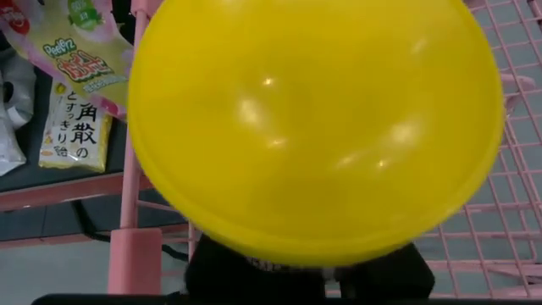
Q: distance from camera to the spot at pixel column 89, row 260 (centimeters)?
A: 96.9 cm
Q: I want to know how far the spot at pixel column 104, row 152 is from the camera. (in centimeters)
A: 43.1 cm
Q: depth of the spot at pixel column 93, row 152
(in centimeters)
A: 43.0 cm
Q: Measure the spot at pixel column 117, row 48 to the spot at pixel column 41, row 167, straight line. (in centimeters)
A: 33.0 cm
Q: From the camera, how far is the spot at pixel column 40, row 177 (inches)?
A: 18.4 in
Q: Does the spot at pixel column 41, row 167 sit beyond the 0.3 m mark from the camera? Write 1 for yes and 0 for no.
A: 1
